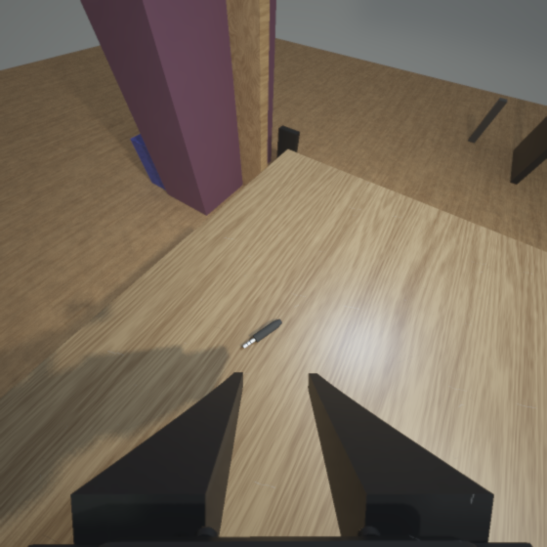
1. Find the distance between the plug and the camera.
8.8 inches
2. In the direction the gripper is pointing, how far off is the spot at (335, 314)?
4.8 inches
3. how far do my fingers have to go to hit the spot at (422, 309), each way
Right: 6.9 inches, up: 0.3 inches, forward: 5.0 inches
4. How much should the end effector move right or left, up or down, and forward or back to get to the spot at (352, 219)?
Right: 4.7 inches, up: 4.9 inches, forward: 8.3 inches
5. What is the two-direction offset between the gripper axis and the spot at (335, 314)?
Right: 2.8 inches, up: 0.2 inches
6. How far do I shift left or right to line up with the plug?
Left: 0.3 inches
